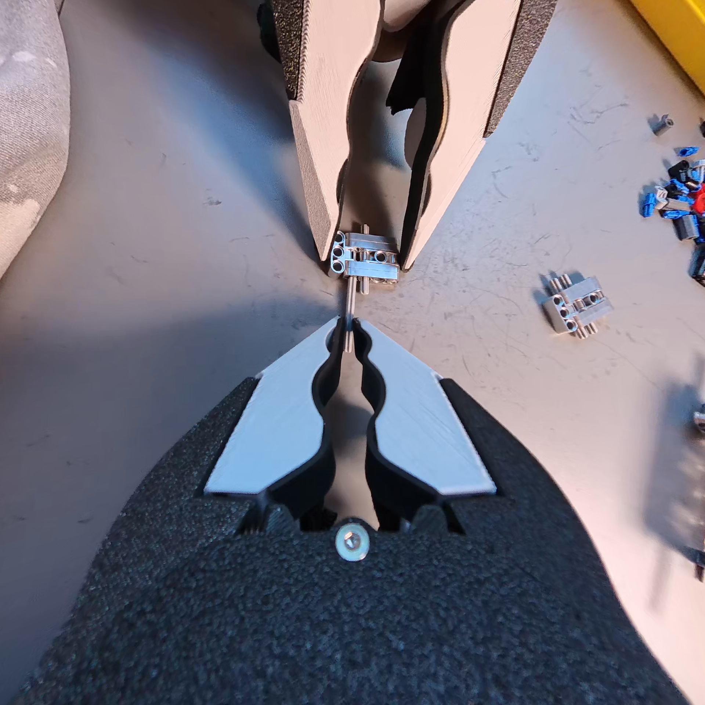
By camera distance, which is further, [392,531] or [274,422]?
[392,531]

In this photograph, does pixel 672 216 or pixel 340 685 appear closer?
pixel 340 685

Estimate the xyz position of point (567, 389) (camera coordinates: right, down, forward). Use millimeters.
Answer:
(125, 21, 172)

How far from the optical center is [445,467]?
0.226 ft

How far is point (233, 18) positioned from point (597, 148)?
0.251 meters

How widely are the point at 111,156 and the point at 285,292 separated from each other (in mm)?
110

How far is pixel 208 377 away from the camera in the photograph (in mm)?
140

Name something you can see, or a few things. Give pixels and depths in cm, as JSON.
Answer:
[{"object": "axle", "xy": [351, 305], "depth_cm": 15.4}, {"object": "brick assembly", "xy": [368, 260], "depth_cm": 15.7}, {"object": "yellow bin", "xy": [678, 46], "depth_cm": 23.0}]

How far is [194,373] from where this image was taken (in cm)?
13.9

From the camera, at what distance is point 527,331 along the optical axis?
174 millimetres

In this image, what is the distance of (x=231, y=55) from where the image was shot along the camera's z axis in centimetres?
17.0

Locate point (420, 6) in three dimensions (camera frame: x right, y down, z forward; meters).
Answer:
(0.027, -0.137, 0.117)

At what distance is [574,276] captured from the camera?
0.611 ft

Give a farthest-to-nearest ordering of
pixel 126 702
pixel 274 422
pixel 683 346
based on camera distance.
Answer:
pixel 683 346, pixel 274 422, pixel 126 702

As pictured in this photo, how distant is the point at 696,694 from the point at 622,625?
22.1cm

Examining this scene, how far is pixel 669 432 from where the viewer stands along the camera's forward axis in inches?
7.03

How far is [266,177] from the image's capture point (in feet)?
0.530

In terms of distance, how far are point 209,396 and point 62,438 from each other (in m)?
0.060
